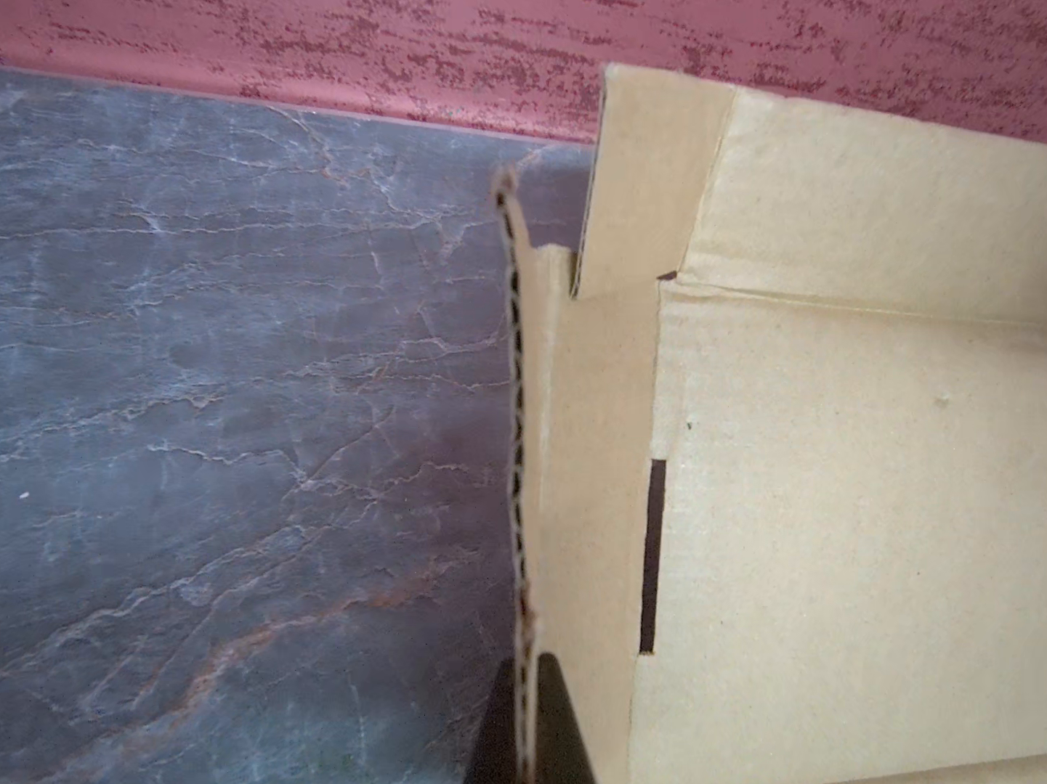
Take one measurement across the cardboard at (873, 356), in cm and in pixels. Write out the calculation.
Physical size ~ 18.3 cm
Endpoints: (873, 114), (873, 780)
Size in the image = 780 - 114 = 666 px
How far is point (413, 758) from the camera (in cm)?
16.0
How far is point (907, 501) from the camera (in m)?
0.163
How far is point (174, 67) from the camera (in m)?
0.289
